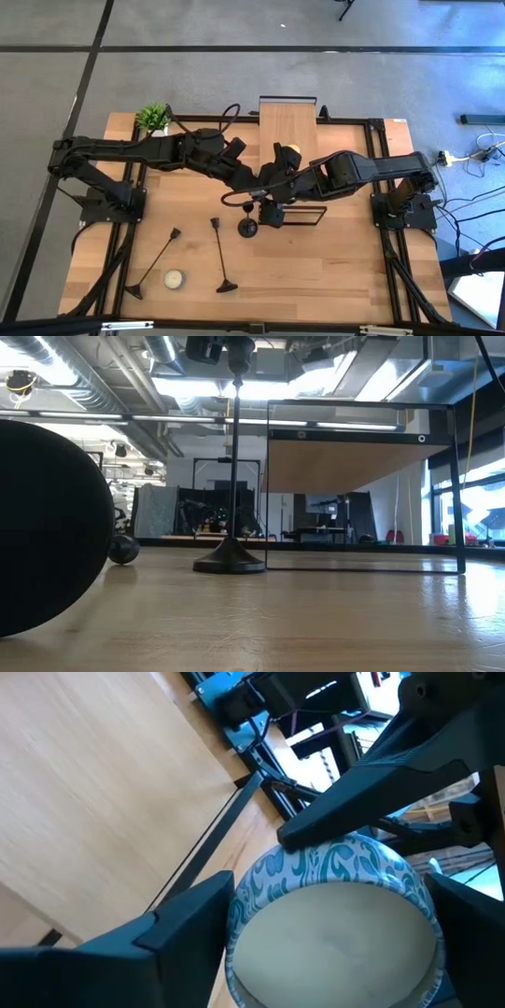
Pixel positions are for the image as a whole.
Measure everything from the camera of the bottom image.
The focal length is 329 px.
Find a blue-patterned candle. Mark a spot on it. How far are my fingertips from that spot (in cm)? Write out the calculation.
Where the fingertips would meet: at (327, 886), depth: about 11.0 cm
Blue-patterned candle: at (336, 917), depth: about 9.2 cm
Forward = object depth - fingertip depth = 9.2 - 11.0 = -1.8 cm
Right of the fingertips: about 0.1 cm
Down from the fingertips: about 0.6 cm
Distance = sqrt(forward^2 + right^2 + down^2) = sqrt((-1.8)^2 + 0.1^2 + 0.6^2) = 1.9 cm
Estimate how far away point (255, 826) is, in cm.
58.6
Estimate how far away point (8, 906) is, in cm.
28.0
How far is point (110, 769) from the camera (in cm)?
23.3
